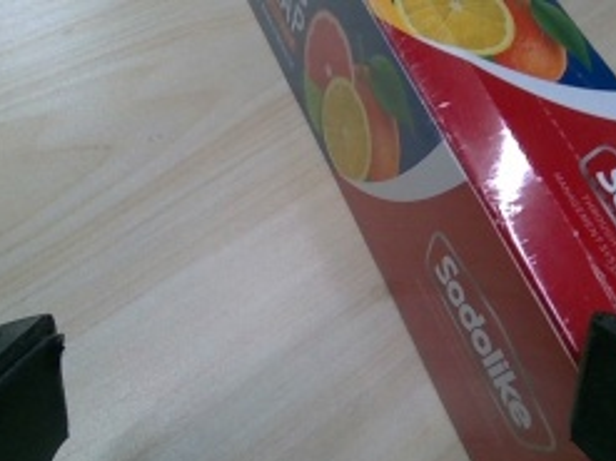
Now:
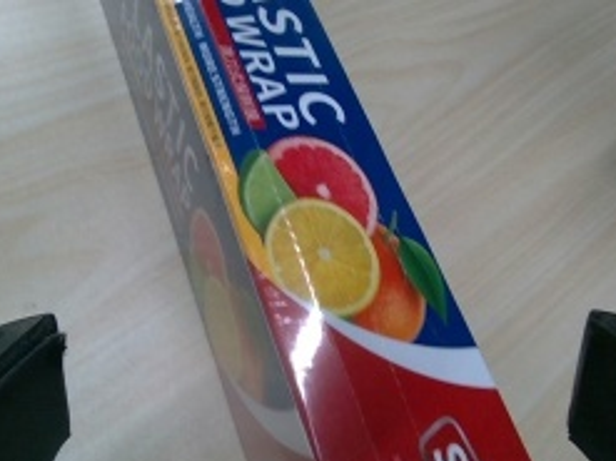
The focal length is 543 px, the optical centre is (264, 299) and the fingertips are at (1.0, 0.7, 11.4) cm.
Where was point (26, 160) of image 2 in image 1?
[139, 21]
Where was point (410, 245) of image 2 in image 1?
[542, 5]
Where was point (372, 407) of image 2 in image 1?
[523, 130]
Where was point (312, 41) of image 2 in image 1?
out of view
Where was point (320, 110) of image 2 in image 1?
out of view
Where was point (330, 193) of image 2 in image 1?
out of view
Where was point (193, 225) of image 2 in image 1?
[308, 40]
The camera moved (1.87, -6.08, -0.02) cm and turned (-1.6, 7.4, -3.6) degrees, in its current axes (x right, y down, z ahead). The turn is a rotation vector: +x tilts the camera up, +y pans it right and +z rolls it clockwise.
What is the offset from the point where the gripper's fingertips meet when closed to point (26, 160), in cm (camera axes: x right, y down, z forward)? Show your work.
Match in image 1: (139, 21)
Lens distortion: small
Corrected for the turn = (139, 21) rotated by (1.6, -7.4, 3.6) degrees = (79, -19)
Shift in y = -19 − 160 = -179 px
Pixels from centre = -19 − 299 = -318 px
Depth = (focal length × move down − pixels from centre × move ahead) ÷ shift = (543 × (-6.08) − (-318) × (-0.02)) ÷ (-179) = (-3301.44 − 6.36) ÷ (-179) = -3307.8 ÷ (-179) = 18.5 cm
Right of the camera = (x − centre x) × depth ÷ focal length = (26 − 264) × 18.5 ÷ 543 = -8.1 cm
Down from the camera = (y − centre y) × depth ÷ focal length = (160 − 299) × 18.5 ÷ 543 = -4.7 cm
From the fingertips = (right, down, depth) − fingertips = (-8.1, -4.7, 18.5) − (1.0, 0.7, 11.4) = (-9.1, -5.4, 7.1) cm
Would closing now pinch that exact spot? no
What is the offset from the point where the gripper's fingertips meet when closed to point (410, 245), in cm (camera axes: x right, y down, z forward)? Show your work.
Match in image 1: (542, 5)
Lens distortion: small
Corrected for the turn = (542, 5) rotated by (1.6, -7.4, 3.6) degrees = (479, 18)
Shift in y = 18 − 245 = -227 px
Pixels from centre = 18 − 299 = -281 px
Depth = (focal length × move down − pixels from centre × move ahead) ÷ shift = (543 × (-6.08) − (-281) × (-0.02)) ÷ (-227) = (-3301.44 − 5.62) ÷ (-227) = -3307.06 ÷ (-227) = 14.6 cm
Right of the camera = (x − centre x) × depth ÷ focal length = (410 − 264) × 14.6 ÷ 543 = 3.9 cm
Down from the camera = (y − centre y) × depth ÷ focal length = (245 − 299) × 14.6 ÷ 543 = -1.5 cm
From the fingertips = (right, down, depth) − fingertips = (3.9, -1.5, 14.6) − (1.0, 0.7, 11.4) = (2.9, -2.2, 3.2) cm
Would closing now pinch that exact spot? no
